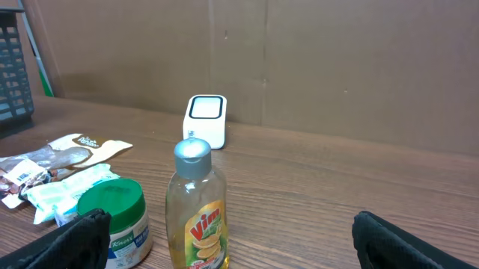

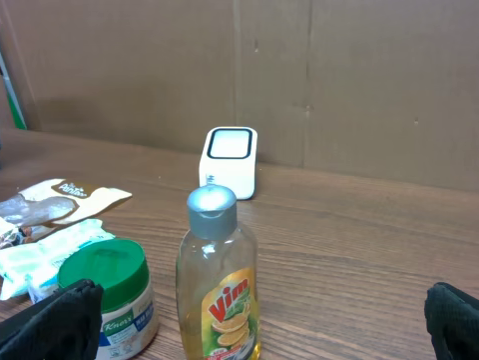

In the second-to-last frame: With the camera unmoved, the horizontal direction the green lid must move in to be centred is right.
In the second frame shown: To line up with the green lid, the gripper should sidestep left.
